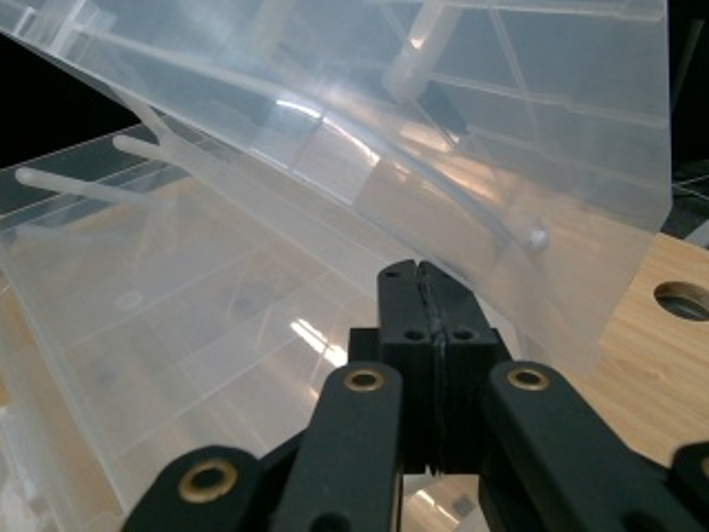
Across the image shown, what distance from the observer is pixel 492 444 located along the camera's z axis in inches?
2.88

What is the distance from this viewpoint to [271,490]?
0.061m

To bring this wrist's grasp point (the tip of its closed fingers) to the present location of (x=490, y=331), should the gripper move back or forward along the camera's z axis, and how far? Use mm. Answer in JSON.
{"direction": "back", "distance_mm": 30}

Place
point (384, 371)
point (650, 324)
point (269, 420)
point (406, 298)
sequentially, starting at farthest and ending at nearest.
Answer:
point (650, 324), point (269, 420), point (406, 298), point (384, 371)

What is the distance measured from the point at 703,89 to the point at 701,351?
180.1 centimetres

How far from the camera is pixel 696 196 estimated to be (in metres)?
1.644

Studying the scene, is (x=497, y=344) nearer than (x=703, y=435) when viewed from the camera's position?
Yes

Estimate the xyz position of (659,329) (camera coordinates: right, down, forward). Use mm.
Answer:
(239, 50, 364)

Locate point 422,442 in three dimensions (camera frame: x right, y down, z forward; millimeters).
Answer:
(12, 30, 82)

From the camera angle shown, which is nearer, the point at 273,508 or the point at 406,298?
the point at 273,508

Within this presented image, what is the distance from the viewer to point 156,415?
30.2 cm

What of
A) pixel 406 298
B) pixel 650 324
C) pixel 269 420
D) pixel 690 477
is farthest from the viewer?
pixel 650 324

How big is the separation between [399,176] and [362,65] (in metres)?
0.029

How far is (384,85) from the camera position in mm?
109

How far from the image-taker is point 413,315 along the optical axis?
0.088 m

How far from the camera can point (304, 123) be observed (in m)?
0.110

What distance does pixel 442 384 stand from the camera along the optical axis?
7.9cm

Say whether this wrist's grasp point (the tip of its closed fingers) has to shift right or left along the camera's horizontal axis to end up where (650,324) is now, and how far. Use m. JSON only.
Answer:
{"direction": "right", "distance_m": 0.220}

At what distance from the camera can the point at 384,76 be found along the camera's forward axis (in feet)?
0.359

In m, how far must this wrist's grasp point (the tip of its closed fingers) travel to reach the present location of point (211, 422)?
0.226

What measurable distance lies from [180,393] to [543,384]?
0.289 m

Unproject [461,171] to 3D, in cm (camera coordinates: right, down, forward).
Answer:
(2.7, -2.4, 12.1)

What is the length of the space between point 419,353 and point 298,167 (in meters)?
0.053

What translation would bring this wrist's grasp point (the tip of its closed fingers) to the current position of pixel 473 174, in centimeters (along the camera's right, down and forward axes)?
(1.6, -3.0, 1.1)

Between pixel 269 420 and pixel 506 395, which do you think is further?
pixel 269 420
